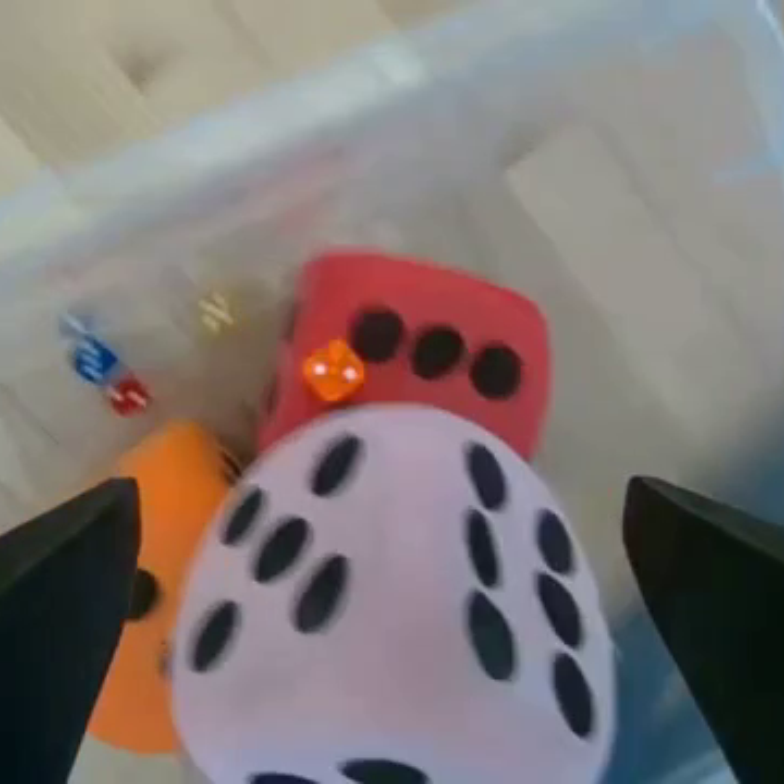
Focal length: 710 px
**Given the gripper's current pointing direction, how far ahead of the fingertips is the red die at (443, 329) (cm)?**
10.5cm

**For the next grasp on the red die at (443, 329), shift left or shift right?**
right

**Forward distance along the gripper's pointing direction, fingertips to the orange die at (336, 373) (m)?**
0.098m

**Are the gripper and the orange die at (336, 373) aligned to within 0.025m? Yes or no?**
yes

